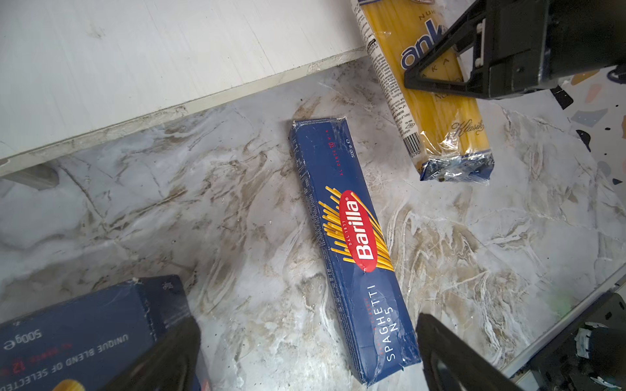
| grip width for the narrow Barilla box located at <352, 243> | 6.7 centimeters |
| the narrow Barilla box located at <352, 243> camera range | 22.8 centimeters |
